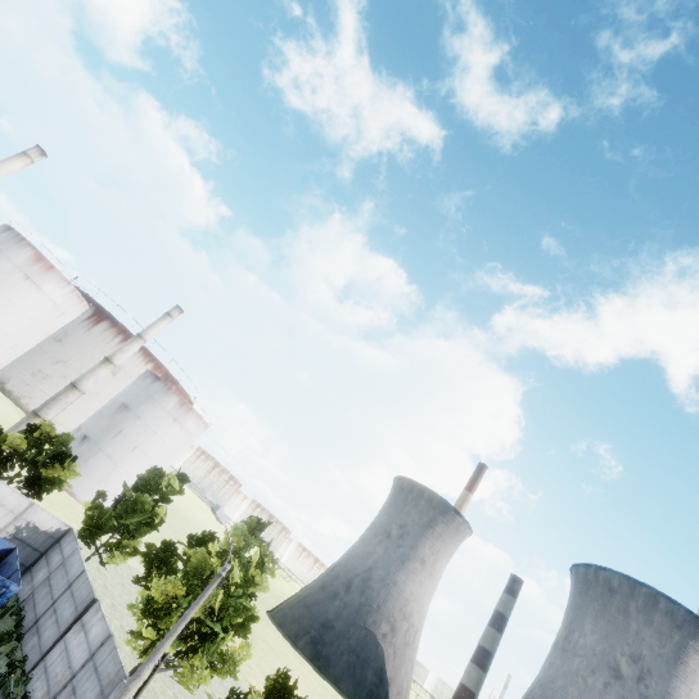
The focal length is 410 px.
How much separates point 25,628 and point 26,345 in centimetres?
3972

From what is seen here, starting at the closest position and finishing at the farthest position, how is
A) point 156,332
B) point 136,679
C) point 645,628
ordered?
point 136,679, point 156,332, point 645,628

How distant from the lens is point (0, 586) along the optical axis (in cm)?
2029

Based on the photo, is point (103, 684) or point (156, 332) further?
point (156, 332)

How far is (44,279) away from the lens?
49.6 meters

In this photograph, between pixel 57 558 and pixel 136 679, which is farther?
pixel 57 558

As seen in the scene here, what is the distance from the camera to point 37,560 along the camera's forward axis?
1068 inches

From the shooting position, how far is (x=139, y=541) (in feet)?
96.8

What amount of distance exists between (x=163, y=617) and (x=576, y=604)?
3313 inches

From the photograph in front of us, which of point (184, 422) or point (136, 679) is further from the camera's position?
point (184, 422)

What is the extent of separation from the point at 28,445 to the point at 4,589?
466 inches

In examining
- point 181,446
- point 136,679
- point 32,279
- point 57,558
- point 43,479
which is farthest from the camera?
point 181,446

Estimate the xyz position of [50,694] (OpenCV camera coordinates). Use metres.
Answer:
(-12.49, 14.44, 18.62)

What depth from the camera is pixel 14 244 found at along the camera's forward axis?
4855cm

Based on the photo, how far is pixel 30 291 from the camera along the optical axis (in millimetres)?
48914

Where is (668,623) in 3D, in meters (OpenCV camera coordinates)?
(52.56, 44.88, 66.84)

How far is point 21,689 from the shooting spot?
765 inches

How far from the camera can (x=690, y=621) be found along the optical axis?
6645 centimetres

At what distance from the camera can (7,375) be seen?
8171cm

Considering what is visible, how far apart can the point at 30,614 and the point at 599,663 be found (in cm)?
8091

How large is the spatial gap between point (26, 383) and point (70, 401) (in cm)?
3943

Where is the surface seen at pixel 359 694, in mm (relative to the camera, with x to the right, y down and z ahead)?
(2091, 65131, 80825)

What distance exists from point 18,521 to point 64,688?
38.8 feet
